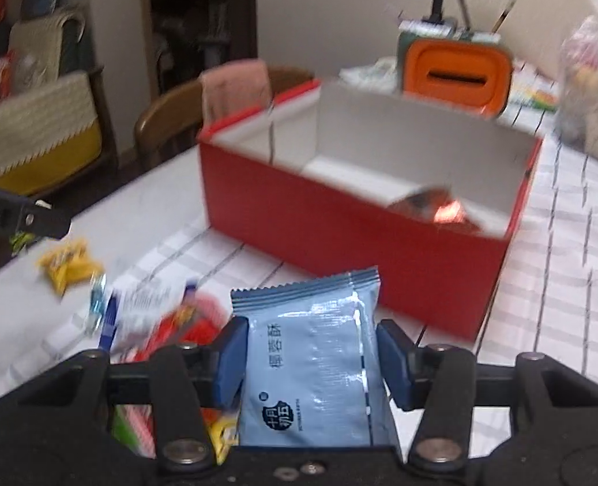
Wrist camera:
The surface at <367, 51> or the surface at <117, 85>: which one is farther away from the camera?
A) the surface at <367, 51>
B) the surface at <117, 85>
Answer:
B) the surface at <117, 85>
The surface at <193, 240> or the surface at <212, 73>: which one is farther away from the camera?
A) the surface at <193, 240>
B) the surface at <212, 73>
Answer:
B) the surface at <212, 73>
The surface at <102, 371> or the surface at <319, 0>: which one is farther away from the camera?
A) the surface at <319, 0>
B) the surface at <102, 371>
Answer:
A) the surface at <319, 0>
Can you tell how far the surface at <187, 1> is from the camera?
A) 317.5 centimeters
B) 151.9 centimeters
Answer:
A) 317.5 centimeters
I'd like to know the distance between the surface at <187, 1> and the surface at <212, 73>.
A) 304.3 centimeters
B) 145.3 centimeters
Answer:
A) 304.3 centimeters
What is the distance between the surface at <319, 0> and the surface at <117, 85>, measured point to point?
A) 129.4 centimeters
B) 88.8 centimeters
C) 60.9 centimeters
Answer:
A) 129.4 centimeters
